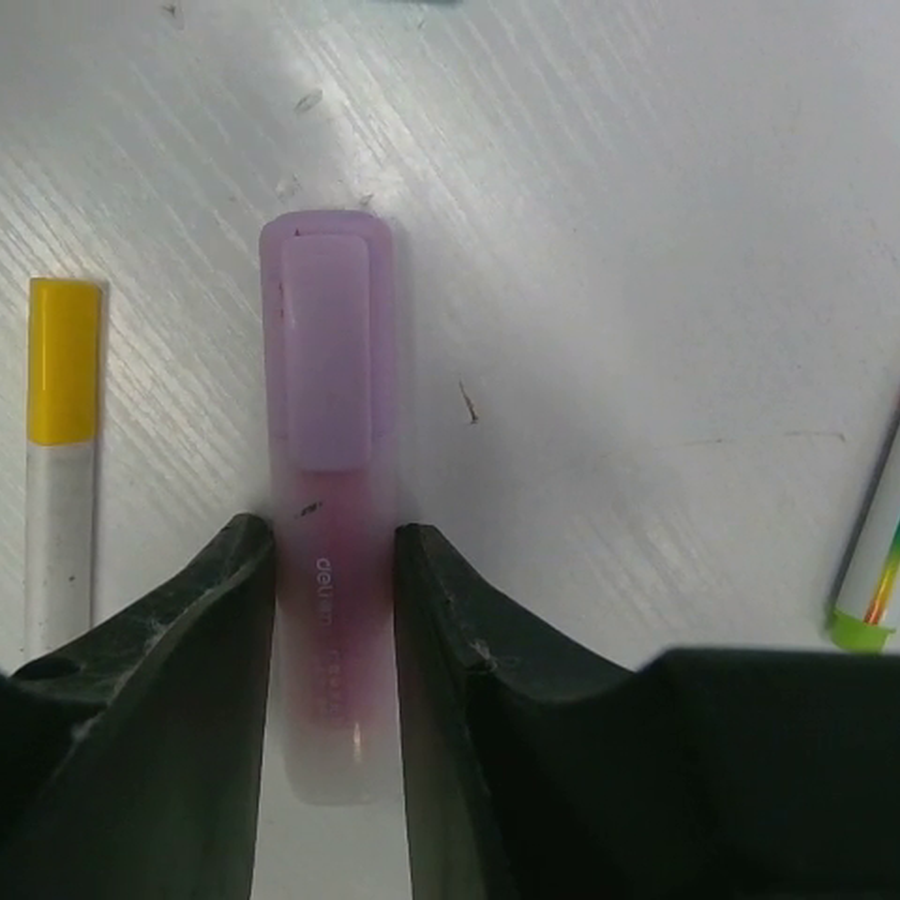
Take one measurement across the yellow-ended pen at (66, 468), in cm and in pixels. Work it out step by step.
True size ≈ 1.2 cm
Edges: (26, 467), (93, 469)
Apparent size = √((93 − 26)² + (469 − 467)²) = 67 px
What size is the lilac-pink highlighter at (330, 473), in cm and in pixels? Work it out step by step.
True size ≈ 11.7 cm
Edges: (326, 212), (337, 800)
Apparent size = √((337 − 326)² + (800 − 212)²) = 588 px
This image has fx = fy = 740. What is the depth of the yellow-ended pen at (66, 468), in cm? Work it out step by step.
Depth = focal length × true size / apparent size = 740 × 1.2 / 67 = 13.3 cm
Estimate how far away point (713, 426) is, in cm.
14.4
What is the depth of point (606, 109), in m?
0.13
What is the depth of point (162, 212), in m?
0.14
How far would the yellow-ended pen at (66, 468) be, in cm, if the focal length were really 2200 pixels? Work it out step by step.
Depth = focal length × true size / apparent size = 2200 × 1.2 / 67 = 39.4 cm
